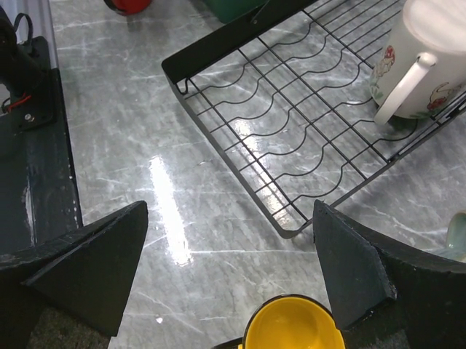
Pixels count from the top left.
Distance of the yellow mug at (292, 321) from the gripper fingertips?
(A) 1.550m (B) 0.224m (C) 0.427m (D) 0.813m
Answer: (B) 0.224m
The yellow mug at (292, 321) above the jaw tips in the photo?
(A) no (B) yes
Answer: (A) no
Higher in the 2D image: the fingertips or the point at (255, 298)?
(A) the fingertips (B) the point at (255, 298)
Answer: (A) the fingertips
